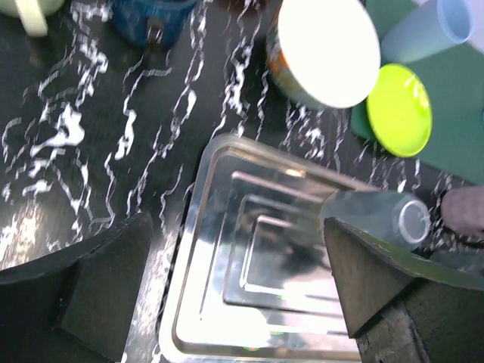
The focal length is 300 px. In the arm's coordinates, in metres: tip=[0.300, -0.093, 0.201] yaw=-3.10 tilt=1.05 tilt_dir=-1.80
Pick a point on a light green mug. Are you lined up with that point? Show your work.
Light green mug: pixel (32, 11)
Spot straight below the gripper: (164, 220)
Error right in the image ~ -0.122 m
Error up in the image ~ 0.156 m
Image right, in the arm's axes = (cos(yaw), sin(yaw)) = (cos(-3.10), sin(-3.10)) = (-0.999, -0.042)
Image up, in the arm's axes = (-sin(yaw), cos(yaw)) = (0.042, -0.999)
Move = error right * image right + error up * image up = -0.122 * (-0.999, -0.042) + 0.156 * (0.042, -0.999) = (0.128, -0.151) m
New position = tip + move = (0.300, -0.093) + (0.128, -0.151) = (0.428, -0.244) m
Distance to move = sqrt(0.128**2 + (-0.151)**2) = 0.198 m
Lined up (within 0.02 m)? 0.198 >= 0.02, so no
